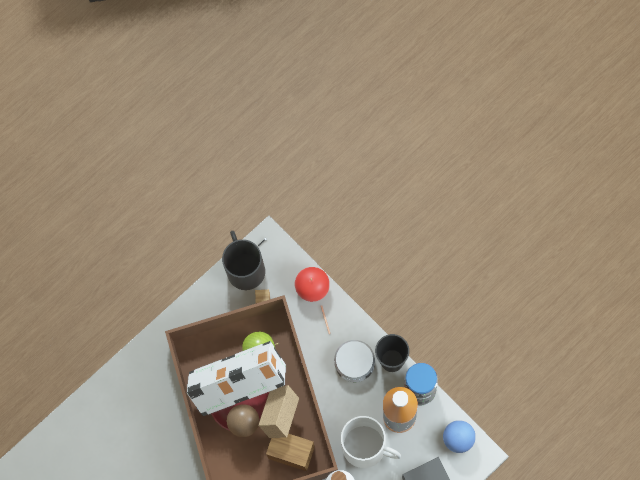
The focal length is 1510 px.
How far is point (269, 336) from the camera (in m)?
3.148
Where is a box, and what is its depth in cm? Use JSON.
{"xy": [236, 378], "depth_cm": 303.0}
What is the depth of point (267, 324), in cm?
320.6
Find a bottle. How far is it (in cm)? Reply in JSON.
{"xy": [399, 409], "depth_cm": 297.3}
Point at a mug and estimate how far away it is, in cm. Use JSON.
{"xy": [365, 442], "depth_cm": 312.3}
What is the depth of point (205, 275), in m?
3.247
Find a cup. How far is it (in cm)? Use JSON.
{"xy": [392, 352], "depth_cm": 317.6}
